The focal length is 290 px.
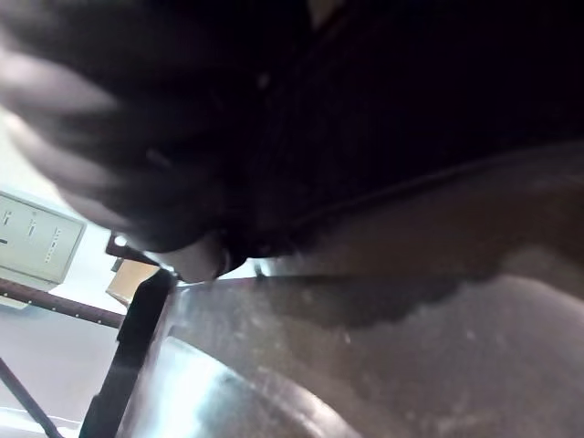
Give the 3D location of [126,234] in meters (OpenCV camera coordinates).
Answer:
(-0.041, 0.000, 0.078)

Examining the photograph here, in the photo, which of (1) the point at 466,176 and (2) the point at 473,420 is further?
(1) the point at 466,176

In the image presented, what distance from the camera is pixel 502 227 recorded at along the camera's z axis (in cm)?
7.5

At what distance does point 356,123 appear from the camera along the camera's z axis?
90 millimetres

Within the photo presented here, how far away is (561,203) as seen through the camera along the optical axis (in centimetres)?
6.7

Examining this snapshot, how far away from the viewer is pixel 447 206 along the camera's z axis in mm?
88

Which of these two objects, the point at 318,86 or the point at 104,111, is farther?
the point at 318,86

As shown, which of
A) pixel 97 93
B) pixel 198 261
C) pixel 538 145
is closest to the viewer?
pixel 97 93

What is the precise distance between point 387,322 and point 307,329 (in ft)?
0.10

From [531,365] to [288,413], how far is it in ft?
0.24

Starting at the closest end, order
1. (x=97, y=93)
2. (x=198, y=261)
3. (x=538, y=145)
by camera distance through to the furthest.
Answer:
(x=97, y=93) → (x=538, y=145) → (x=198, y=261)

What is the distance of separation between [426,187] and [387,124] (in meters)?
0.02

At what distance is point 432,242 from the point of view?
88mm

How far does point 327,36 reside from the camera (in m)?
0.07

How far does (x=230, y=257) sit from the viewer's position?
0.11 meters

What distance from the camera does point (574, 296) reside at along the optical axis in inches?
2.37

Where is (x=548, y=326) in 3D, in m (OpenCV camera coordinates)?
(0.059, 0.020, 0.062)

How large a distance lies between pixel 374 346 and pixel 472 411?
2.8 centimetres

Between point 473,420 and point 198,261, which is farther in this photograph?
point 198,261

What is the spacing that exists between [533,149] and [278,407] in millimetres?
112

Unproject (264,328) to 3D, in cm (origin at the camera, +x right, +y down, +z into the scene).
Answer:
(-0.6, 4.1, 12.4)

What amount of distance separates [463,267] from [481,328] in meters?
0.02

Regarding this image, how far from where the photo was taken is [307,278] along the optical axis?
0.379 ft
